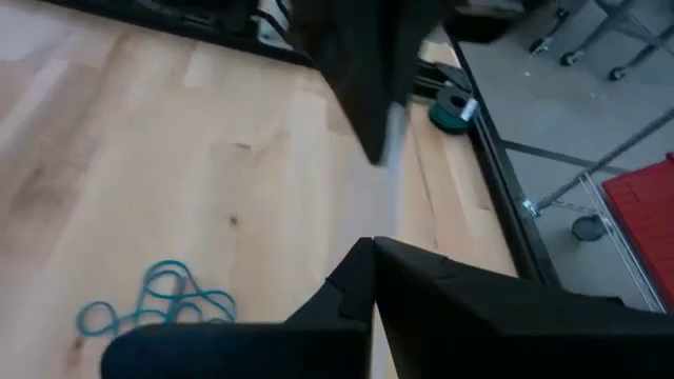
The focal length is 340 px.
Input: Distance of the surface at (603, 27) from camera < 60 inches? Answer yes or no.
Output: No.
Input: What is the depth value of the surface at (313, 80), in inches? Just the number.
Output: 18.8
Input: How far back from the lens is the surface at (633, 207), in inches? Just the number.
Output: 41.5
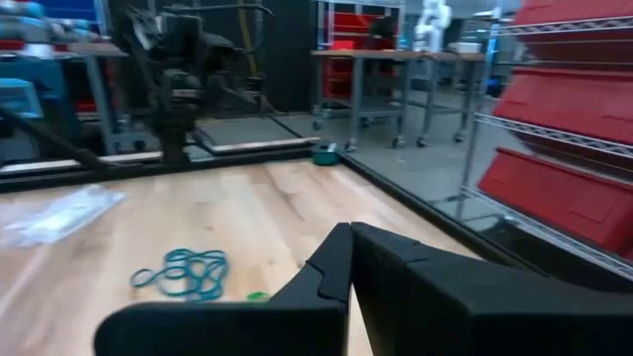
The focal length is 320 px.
Input: Distance of the surface at (414, 71) from camera < 60 inches? Answer yes or no.
Output: No.
Input: What is the depth value of the surface at (407, 218), in inches? Just the number.
Output: 20.2
Input: How far back from the lens is the surface at (105, 303), in inches? Just the number.
Output: 13.0
